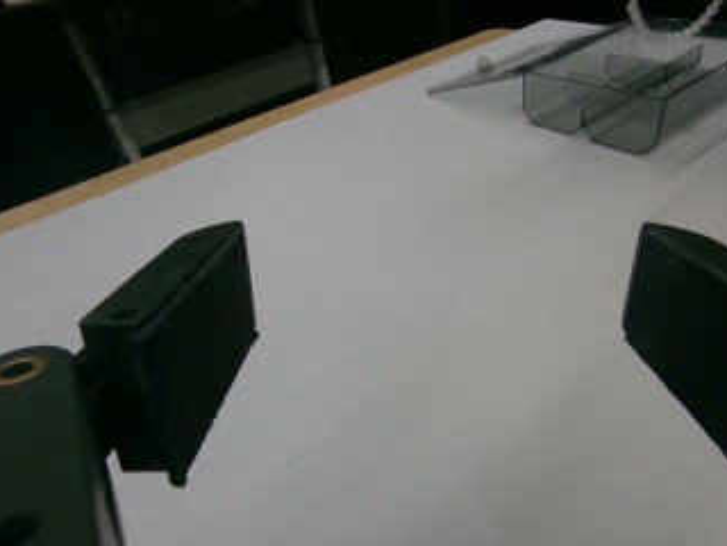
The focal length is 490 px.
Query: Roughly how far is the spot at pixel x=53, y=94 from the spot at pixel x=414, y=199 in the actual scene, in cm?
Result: 163.9 centimetres
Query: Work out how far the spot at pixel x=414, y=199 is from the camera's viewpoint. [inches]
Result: 14.0 inches
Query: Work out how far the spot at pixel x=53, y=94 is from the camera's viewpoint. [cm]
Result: 157.6 centimetres
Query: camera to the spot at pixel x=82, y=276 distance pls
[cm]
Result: 35.2 centimetres
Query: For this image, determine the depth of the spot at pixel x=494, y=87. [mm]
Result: 503 millimetres
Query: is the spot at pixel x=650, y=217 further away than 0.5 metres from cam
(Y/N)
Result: N
